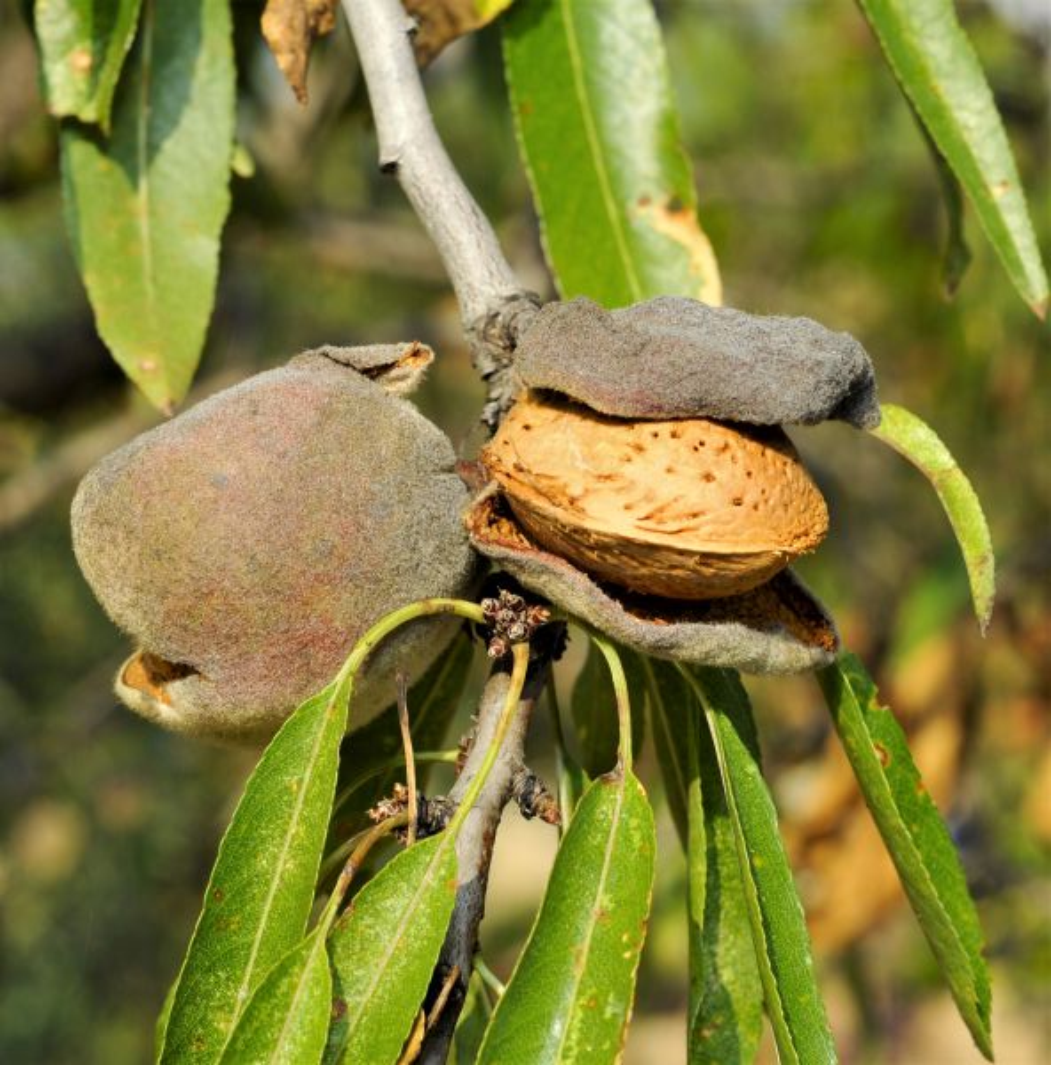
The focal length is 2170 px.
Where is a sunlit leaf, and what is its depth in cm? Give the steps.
Position in the image: (403, 927)
Edges: (343, 1058), (524, 643)
Size in pixels = √((524 − 343)² + (1058 − 643)²) = 453 px
True size ≈ 4.1 cm
Depth = focal length × true size / size in pixels = 2170 × 4.1 / 453 = 19.6 cm
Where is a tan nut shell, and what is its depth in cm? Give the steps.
Position in the image: (655, 496)
Edges: (482, 457), (826, 531)
Size in pixels = √((826 − 482)² + (531 − 457)²) = 352 px
True size ≈ 3.3 cm
Depth = focal length × true size / size in pixels = 2170 × 3.3 / 352 = 20.3 cm
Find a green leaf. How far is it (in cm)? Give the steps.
Position in the image: (911, 836)
Edges: (840, 659), (989, 1057)
Size in pixels = √((989 − 840)² + (1057 − 659)²) = 425 px
True size ≈ 4.3 cm
Depth = focal length × true size / size in pixels = 2170 × 4.3 / 425 = 22.0 cm
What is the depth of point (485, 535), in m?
0.212
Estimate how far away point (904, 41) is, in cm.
24.1
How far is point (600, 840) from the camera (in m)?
0.203
